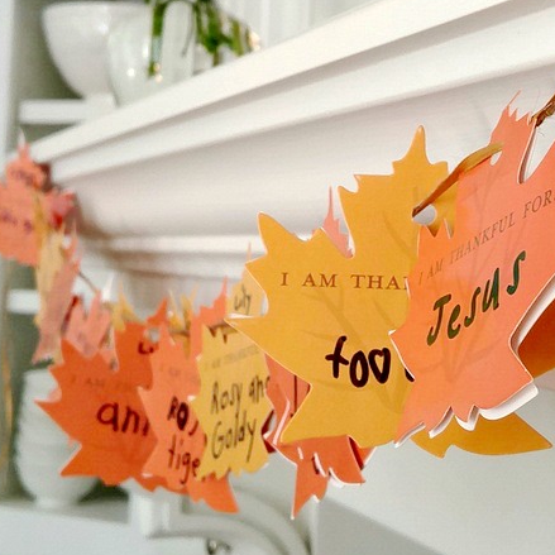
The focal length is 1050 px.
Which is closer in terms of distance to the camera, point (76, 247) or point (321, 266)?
point (321, 266)

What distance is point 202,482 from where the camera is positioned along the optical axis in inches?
22.3

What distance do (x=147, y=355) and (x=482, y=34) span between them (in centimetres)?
45

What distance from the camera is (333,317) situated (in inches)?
13.8

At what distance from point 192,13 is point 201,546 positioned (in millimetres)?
556

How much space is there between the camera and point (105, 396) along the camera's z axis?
718mm

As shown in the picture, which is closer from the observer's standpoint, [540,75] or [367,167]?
[540,75]

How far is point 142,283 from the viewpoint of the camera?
109 cm

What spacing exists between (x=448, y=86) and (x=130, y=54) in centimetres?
81

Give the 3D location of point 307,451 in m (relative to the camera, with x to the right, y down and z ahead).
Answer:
(0.01, 0.06, 0.39)

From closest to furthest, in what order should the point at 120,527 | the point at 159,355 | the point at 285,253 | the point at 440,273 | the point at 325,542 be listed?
1. the point at 440,273
2. the point at 285,253
3. the point at 159,355
4. the point at 325,542
5. the point at 120,527

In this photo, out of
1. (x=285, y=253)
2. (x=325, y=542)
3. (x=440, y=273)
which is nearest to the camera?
(x=440, y=273)

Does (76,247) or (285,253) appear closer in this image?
(285,253)

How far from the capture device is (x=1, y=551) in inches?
70.7

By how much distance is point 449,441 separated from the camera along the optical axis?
0.37 m

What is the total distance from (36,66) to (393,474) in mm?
1442

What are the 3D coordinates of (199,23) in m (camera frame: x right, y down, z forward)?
(-0.08, -0.27, 1.10)

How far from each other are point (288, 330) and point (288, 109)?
175 mm

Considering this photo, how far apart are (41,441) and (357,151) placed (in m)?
1.45

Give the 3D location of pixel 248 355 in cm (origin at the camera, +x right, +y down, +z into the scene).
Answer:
(-1, 4, 49)

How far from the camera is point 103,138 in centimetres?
86

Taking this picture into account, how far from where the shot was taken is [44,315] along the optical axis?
105cm

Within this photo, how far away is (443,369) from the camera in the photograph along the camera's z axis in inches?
11.3
